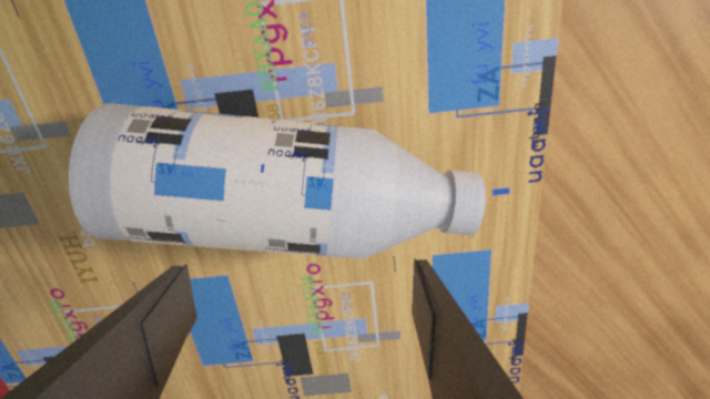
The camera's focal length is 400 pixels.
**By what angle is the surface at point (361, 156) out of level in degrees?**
55 deg

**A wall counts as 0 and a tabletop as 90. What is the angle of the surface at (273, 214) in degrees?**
86 deg

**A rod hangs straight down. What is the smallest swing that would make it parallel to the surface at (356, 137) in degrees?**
13 deg

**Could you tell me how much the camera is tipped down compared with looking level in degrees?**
64 deg

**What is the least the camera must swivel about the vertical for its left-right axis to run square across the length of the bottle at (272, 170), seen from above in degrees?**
82 deg

